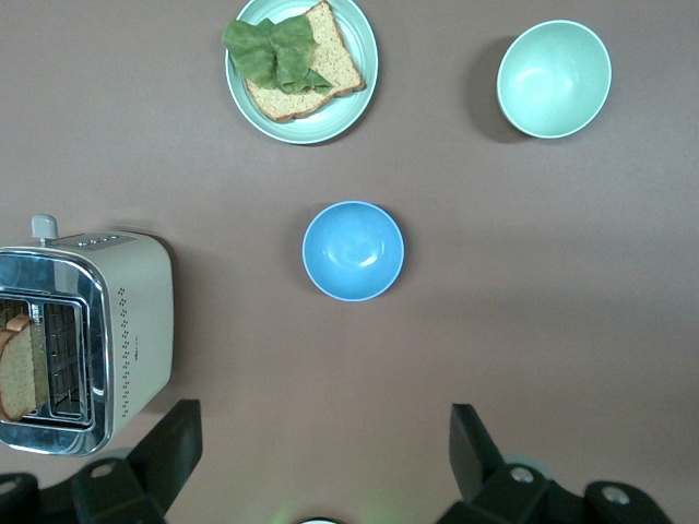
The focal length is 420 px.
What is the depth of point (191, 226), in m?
0.62
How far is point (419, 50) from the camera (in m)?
0.56
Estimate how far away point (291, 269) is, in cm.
62.6
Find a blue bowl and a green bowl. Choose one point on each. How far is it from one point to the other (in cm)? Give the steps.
Blue bowl: at (353, 250), depth ≈ 60.6 cm
Green bowl: at (554, 75), depth ≈ 54.6 cm
Offset in the image plane ≈ 34.5 cm
Depth offset = 60.6 - 54.6 = 6.0 cm
Straight-line distance = √(offset in the image plane² + depth offset²) = √(34.5² + 6.0²) = 35.0 cm
